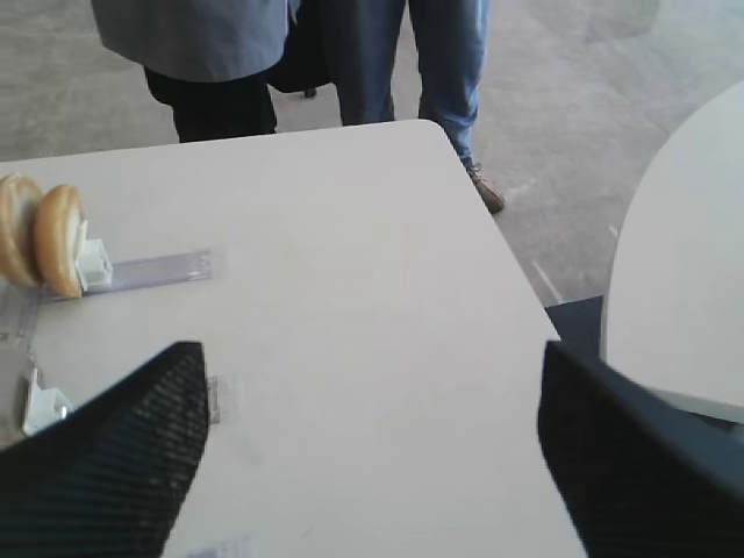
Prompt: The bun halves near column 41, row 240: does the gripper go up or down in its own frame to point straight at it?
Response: down

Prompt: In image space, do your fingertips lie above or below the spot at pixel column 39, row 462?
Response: above

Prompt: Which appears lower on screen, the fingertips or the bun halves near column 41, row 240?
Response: the fingertips

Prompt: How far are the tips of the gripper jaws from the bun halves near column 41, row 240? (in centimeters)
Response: about 42.4 cm

